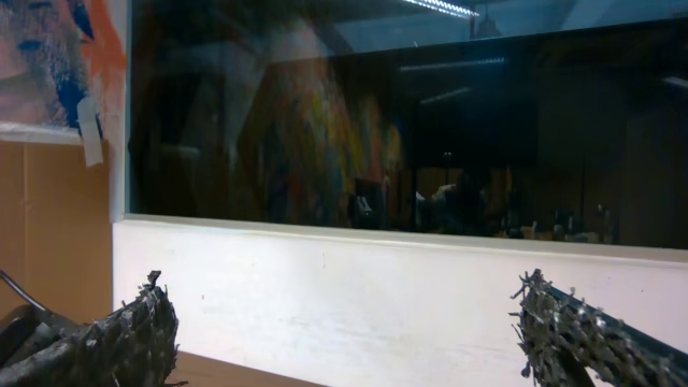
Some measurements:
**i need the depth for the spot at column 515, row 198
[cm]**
I'd say 76.5 cm.

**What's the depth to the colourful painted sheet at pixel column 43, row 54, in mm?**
Looks like 922 mm.

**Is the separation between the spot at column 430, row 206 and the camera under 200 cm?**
yes

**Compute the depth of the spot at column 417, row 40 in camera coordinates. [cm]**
82.8 cm or so.

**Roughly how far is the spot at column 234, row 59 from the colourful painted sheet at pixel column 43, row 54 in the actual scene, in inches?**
Somewhere around 19.5 in.

